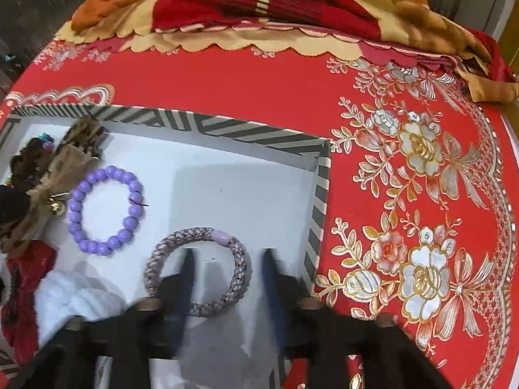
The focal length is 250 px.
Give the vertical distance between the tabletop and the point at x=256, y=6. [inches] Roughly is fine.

1 inch

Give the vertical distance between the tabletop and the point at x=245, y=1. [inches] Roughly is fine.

1 inch

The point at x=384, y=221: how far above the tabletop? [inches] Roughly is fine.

0 inches

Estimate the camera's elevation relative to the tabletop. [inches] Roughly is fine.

6 inches

